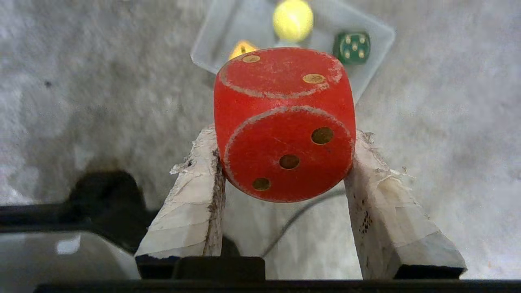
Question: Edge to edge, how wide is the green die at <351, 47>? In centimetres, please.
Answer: about 5.6 centimetres

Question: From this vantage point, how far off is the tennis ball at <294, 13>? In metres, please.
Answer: about 0.406 metres

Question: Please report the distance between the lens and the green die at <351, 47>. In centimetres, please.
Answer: about 40.5 centimetres

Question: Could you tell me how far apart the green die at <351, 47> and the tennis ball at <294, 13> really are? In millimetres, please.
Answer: about 104 millimetres

